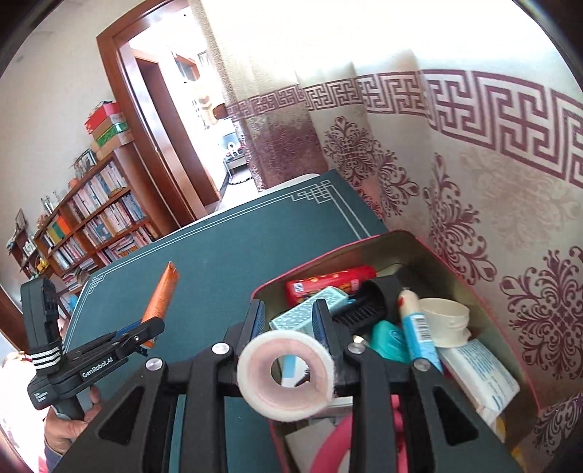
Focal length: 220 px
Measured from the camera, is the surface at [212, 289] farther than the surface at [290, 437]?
Yes
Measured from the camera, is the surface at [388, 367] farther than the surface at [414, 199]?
No
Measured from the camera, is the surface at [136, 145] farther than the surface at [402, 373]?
Yes
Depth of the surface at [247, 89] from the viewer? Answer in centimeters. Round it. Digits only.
41
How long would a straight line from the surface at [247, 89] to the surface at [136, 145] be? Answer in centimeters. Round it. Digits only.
120
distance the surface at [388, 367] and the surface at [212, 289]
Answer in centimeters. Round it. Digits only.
29
